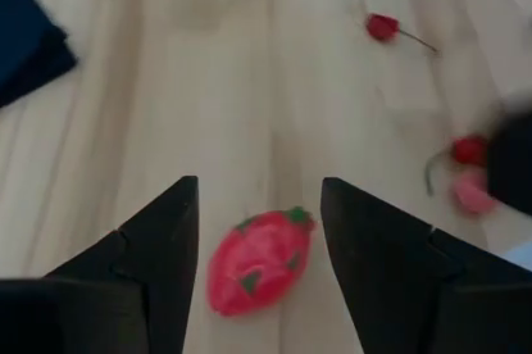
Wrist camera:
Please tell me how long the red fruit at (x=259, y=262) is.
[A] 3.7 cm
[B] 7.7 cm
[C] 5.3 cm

[B]

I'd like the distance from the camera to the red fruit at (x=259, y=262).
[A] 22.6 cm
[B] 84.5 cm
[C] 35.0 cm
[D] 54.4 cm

[A]

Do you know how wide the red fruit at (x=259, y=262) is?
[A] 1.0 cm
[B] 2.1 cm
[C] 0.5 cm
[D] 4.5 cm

[D]

